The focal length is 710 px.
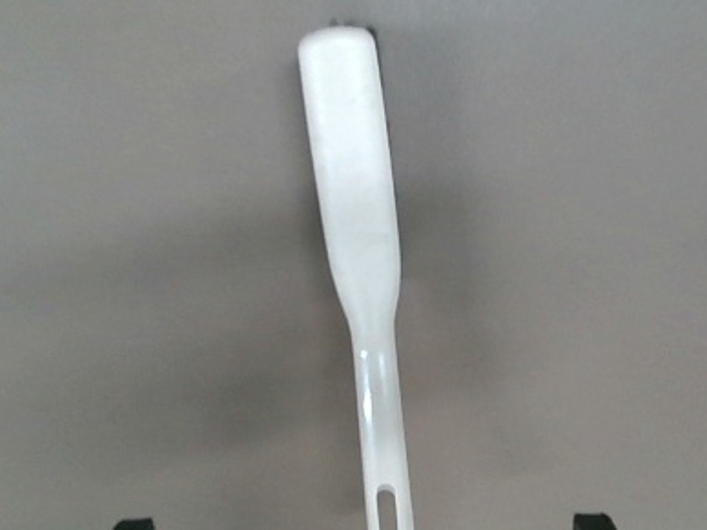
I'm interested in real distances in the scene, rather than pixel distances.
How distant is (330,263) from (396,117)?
0.294 feet

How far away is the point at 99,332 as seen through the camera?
45.1 cm

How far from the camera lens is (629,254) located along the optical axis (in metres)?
0.408

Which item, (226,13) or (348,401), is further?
(348,401)

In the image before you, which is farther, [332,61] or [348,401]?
[348,401]

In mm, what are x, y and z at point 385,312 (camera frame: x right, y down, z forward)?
(18, 27, 396)

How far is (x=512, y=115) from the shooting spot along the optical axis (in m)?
0.391

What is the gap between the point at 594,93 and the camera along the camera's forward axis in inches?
15.11

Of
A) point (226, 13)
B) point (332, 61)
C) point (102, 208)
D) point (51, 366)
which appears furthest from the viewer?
point (51, 366)

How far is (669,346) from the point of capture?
1.386 ft

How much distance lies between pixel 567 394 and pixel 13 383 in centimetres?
35.2

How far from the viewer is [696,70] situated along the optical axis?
0.375 meters

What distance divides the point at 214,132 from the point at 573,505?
1.084 ft

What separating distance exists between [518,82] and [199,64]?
17.7cm

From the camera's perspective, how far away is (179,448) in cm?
47.0

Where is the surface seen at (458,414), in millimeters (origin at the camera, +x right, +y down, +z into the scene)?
(67, 96, 447)

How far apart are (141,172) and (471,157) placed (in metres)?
0.190

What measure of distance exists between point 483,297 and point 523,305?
0.025m

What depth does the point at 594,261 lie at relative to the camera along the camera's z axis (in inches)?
16.19

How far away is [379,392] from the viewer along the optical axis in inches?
15.71

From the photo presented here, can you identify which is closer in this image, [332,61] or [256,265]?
[332,61]

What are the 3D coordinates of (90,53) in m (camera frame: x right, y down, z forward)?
(-0.144, -0.117, 0.401)

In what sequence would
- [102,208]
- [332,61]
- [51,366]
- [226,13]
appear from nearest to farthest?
[332,61] < [226,13] < [102,208] < [51,366]
